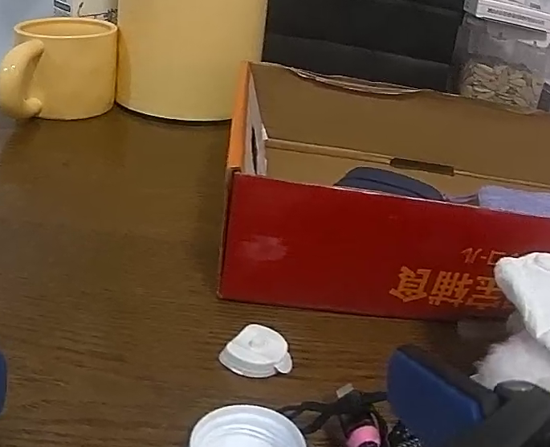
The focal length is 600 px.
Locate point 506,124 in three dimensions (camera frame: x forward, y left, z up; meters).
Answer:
(0.491, -0.203, 0.084)

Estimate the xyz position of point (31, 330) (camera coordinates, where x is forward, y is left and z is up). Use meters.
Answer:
(0.258, 0.111, -0.051)

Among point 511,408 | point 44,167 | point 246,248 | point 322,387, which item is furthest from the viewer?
point 44,167

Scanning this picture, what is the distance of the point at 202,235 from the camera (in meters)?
0.36

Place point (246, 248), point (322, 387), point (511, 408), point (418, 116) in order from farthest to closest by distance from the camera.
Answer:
point (418, 116), point (246, 248), point (322, 387), point (511, 408)

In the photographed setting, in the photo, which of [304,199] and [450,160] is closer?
[304,199]

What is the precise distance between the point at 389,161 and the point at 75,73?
27.9 cm

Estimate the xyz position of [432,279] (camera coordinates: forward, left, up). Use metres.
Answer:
(0.294, -0.080, -0.028)

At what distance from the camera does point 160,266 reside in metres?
0.32

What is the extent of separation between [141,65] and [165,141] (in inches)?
3.27

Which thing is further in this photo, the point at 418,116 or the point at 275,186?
the point at 418,116

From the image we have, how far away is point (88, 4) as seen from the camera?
0.55m

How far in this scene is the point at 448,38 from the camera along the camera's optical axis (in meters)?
0.63

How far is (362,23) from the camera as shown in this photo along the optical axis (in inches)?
24.75

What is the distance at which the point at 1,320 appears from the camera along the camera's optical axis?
260 mm

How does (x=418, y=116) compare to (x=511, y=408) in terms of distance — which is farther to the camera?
(x=418, y=116)

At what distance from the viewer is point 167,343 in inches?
10.54

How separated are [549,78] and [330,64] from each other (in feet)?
1.01

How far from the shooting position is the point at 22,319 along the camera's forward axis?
26.4 centimetres

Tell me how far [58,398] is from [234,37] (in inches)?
14.56

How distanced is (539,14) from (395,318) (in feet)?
1.48

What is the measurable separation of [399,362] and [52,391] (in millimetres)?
155

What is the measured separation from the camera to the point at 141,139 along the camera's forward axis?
47.7cm
